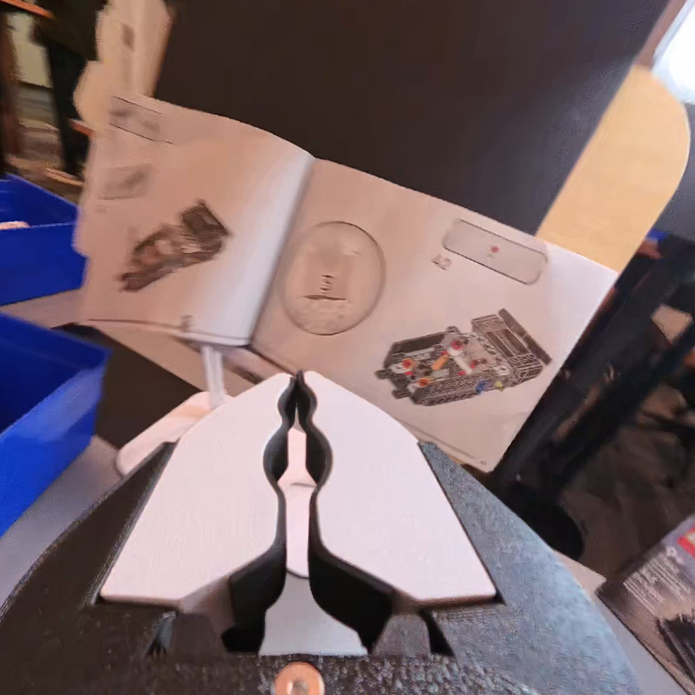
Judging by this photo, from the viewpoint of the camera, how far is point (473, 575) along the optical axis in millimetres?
65

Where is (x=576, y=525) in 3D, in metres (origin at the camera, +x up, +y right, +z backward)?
(-0.657, 0.808, -1.514)

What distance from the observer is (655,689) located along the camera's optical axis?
34.1 centimetres

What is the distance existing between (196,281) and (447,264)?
0.149 meters

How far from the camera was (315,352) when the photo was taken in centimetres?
26.4

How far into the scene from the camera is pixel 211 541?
0.215 ft

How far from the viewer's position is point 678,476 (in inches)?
85.78

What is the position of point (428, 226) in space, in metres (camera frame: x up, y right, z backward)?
(0.065, 0.043, -0.252)

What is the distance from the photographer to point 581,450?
1.375 metres

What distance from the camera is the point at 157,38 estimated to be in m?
4.170

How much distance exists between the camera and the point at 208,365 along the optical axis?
0.370m

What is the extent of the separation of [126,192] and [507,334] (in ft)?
0.917

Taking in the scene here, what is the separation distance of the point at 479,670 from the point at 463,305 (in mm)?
213

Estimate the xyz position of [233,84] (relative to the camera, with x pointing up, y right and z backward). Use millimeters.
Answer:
(172, -80, -293)

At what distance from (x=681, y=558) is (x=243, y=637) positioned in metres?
0.358

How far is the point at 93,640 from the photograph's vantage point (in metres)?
0.049
